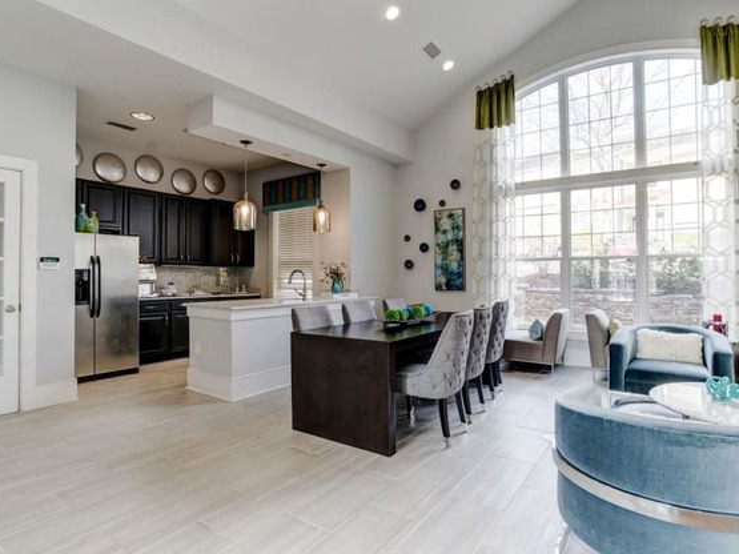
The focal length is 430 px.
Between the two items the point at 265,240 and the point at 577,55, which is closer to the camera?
the point at 577,55

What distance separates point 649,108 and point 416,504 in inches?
211

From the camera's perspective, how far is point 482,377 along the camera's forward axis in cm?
456

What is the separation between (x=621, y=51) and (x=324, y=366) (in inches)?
204

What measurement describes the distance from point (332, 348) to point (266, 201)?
481 cm

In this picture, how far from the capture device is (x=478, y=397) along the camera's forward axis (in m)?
4.03

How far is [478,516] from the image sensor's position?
220 cm

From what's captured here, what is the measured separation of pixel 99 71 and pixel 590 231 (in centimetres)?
568

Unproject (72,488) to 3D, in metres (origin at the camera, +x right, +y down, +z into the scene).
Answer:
(-1.74, 1.24, 2.57)

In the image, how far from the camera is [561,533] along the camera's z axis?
2.03 metres

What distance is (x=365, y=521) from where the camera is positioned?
217 centimetres

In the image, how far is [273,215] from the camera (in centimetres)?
751

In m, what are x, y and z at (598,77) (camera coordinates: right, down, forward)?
(2.99, -2.60, 5.44)

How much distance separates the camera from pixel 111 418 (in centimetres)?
378

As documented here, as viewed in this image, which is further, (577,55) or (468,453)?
(577,55)

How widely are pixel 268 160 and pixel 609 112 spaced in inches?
199

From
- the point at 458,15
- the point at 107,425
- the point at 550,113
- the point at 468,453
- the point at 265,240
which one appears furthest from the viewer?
the point at 265,240

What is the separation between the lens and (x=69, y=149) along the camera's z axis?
14.0ft

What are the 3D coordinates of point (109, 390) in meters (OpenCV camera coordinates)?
(-2.80, 1.23, 4.71)

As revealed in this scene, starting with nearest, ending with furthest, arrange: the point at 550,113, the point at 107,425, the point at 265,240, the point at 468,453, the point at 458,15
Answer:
the point at 468,453
the point at 107,425
the point at 458,15
the point at 550,113
the point at 265,240

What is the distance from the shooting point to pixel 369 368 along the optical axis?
3.01 meters

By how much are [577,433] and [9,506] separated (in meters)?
2.92
